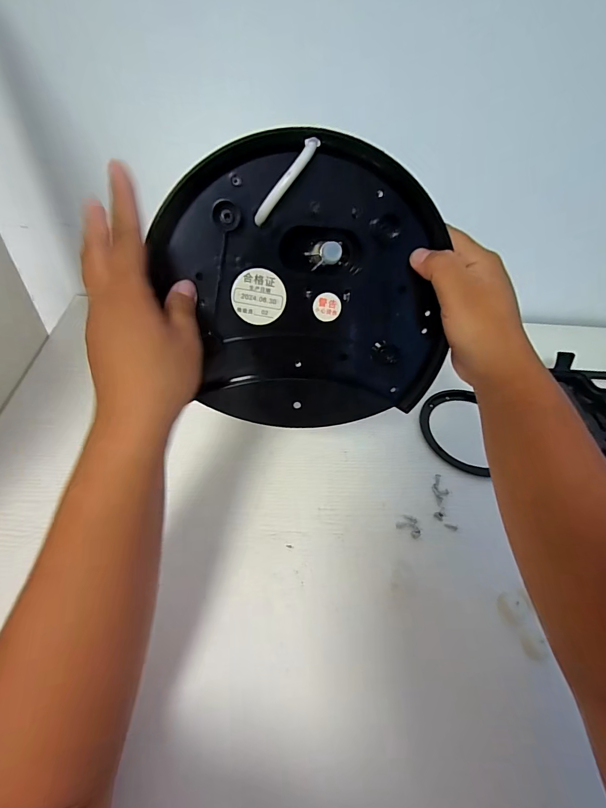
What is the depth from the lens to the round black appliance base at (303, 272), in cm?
27.1
